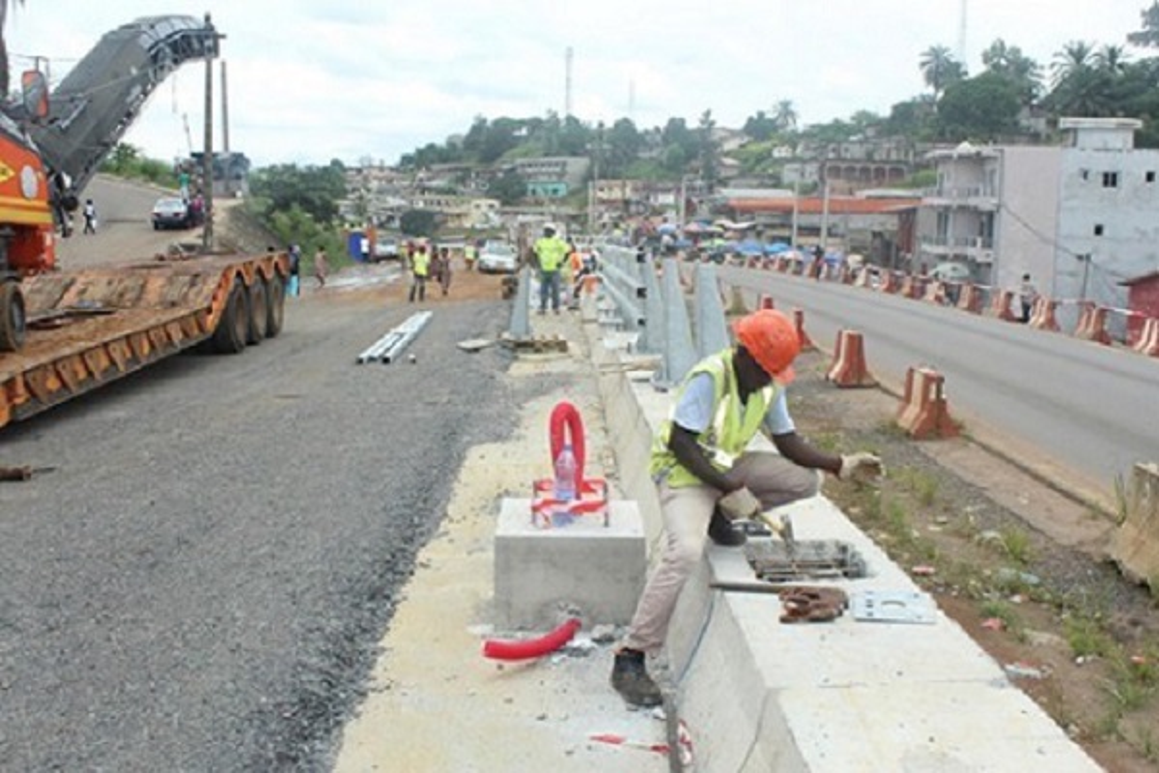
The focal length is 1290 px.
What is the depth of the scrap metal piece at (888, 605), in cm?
508.2
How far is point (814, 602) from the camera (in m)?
5.008
